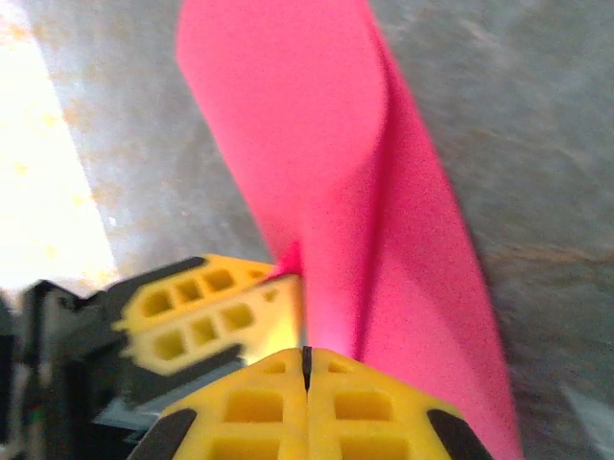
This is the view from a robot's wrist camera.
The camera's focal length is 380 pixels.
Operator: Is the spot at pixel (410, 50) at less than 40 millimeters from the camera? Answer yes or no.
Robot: no
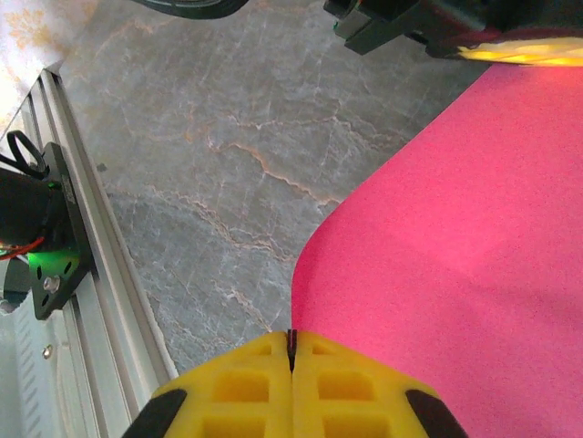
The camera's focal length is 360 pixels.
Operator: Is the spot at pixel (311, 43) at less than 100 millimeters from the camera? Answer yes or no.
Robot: no
